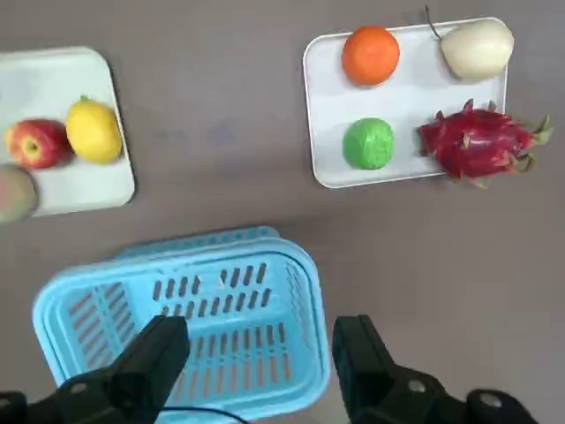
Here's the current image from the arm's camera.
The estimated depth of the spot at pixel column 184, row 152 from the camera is 508 mm.
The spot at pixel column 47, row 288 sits 367 mm from the camera.
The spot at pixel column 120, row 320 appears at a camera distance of 517 mm.
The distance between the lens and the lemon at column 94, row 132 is 437 mm.
